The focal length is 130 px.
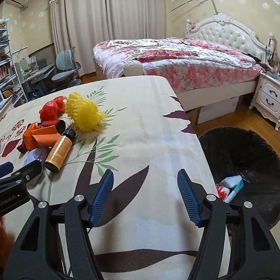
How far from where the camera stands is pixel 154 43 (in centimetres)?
111.1

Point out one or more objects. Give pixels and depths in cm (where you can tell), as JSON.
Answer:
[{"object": "black-lined bin", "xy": [253, 164], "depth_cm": 27.0}, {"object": "small carton", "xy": [231, 185], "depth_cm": 27.2}, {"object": "white nightstand", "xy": [275, 99]}, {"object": "bed", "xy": [177, 60], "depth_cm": 63.0}]

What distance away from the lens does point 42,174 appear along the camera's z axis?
15.0cm

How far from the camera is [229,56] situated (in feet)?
3.075

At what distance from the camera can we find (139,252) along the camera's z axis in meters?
0.089

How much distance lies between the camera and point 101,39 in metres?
2.051

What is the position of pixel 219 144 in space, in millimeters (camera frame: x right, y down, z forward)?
(203, 13, 297)

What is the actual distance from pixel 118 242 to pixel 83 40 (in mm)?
2965

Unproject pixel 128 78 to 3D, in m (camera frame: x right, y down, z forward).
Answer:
(-0.035, -0.186, 0.369)

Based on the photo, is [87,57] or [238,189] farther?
[87,57]

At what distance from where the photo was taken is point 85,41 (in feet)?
6.352

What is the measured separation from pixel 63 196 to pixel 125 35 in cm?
305.9

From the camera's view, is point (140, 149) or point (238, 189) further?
point (238, 189)

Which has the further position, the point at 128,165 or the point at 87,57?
the point at 87,57

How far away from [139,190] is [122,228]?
4.5 centimetres

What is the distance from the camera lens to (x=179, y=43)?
162.2 centimetres

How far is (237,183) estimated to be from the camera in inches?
10.76

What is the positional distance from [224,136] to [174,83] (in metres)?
0.504
